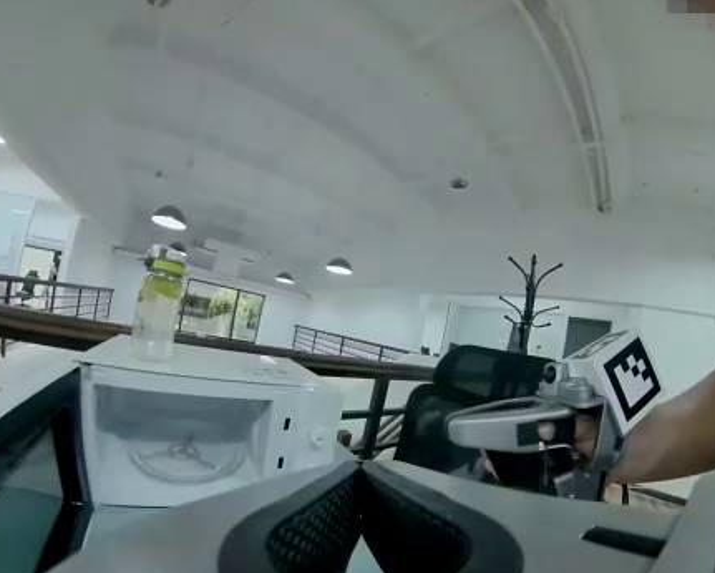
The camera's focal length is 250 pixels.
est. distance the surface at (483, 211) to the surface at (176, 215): 16.0ft
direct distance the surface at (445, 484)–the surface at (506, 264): 15.1ft
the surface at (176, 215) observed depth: 10.6ft
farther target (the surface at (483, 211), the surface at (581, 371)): The surface at (483, 211)
